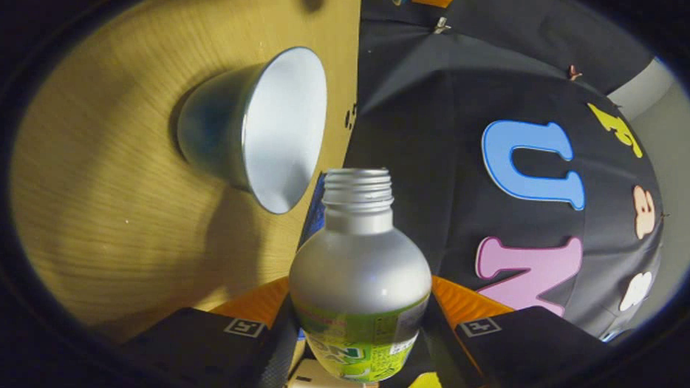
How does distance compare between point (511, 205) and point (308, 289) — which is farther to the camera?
point (511, 205)

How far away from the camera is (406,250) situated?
0.10 m

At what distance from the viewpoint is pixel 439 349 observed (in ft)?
0.25

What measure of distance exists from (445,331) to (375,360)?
4.4 cm

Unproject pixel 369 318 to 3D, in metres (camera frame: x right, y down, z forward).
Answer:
(0.009, 0.054, 0.083)

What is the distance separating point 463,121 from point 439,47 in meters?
0.30

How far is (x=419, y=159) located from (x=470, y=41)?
0.51 m

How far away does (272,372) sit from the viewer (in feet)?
0.19

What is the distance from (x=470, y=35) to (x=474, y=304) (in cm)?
87.2

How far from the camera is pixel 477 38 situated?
545mm

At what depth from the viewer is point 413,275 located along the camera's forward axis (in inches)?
3.62

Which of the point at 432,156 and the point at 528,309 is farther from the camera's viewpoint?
the point at 432,156

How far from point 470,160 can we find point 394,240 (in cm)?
59.7

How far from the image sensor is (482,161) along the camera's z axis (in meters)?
0.58

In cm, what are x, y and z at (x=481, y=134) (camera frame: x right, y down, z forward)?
(37.2, -19.1, 57.8)

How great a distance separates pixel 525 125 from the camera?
528 mm

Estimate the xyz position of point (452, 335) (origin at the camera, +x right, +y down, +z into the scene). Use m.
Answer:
(0.039, 0.059, 0.069)

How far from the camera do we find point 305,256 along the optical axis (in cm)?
10.0

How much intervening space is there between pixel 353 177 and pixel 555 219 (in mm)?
730

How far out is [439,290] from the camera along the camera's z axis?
0.11 meters
